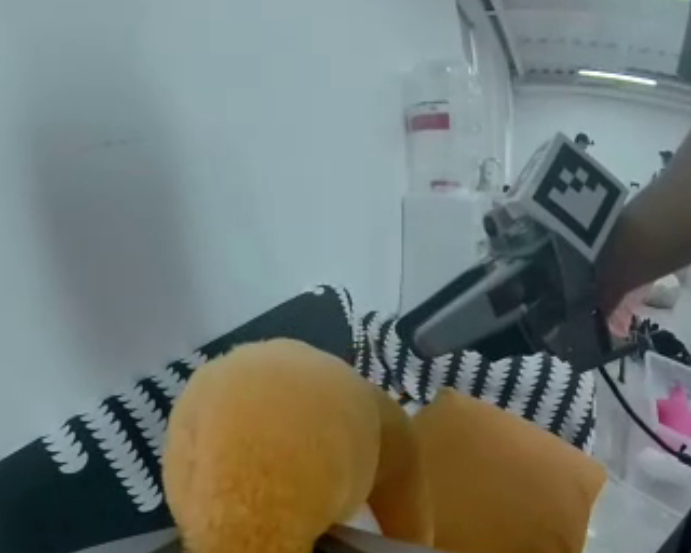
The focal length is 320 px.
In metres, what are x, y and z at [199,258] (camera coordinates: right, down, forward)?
(-0.250, -0.041, 0.540)

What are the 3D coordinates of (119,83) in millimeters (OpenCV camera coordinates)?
(-303, -310, 397)

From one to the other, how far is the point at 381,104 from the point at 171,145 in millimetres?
823

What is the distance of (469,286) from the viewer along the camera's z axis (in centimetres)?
29.3

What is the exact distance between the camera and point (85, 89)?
0.353 metres

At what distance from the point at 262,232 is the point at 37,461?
576mm

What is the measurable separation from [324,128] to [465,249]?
2.201ft

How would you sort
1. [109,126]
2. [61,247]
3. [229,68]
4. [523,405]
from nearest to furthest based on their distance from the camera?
1. [61,247]
2. [109,126]
3. [229,68]
4. [523,405]

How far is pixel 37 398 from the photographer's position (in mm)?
288

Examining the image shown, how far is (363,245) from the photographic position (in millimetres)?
1072

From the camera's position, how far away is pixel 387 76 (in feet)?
3.764

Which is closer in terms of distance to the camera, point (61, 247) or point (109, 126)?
point (61, 247)

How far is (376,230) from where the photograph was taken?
114.7cm

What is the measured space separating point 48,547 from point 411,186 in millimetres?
1462

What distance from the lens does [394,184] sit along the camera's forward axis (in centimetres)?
123.7

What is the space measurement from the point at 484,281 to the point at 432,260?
110.8 cm

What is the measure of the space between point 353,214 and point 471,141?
1.891ft

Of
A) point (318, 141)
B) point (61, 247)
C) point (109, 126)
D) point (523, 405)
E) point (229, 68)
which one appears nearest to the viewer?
point (61, 247)

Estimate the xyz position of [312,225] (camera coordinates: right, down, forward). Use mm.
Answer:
(-80, -127, 826)

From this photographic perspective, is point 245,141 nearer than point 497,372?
Yes

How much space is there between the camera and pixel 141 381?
0.423 meters

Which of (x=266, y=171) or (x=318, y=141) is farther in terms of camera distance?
(x=318, y=141)

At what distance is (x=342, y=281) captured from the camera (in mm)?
977
